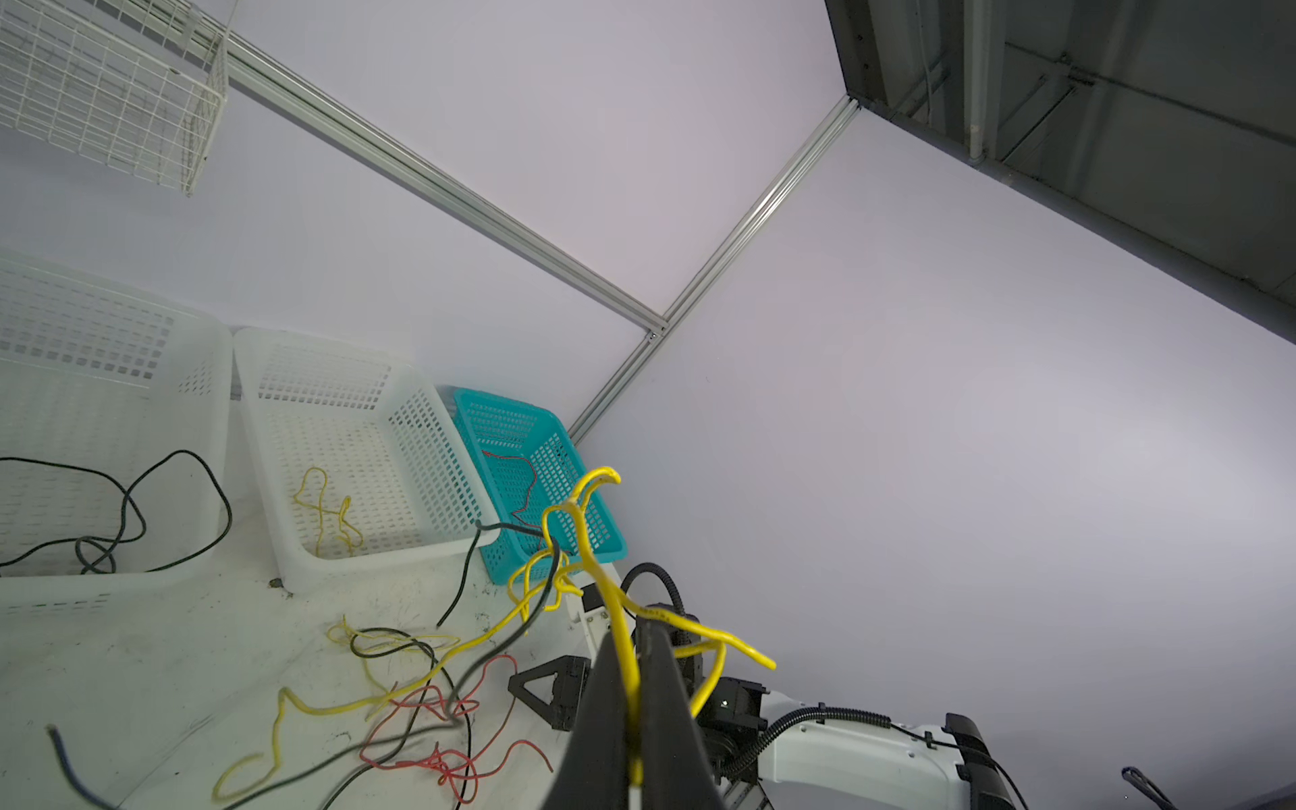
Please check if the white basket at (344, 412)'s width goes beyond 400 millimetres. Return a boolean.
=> false
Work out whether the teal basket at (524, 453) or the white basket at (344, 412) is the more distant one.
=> the teal basket
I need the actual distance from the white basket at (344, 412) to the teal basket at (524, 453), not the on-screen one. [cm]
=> 35.7 centimetres
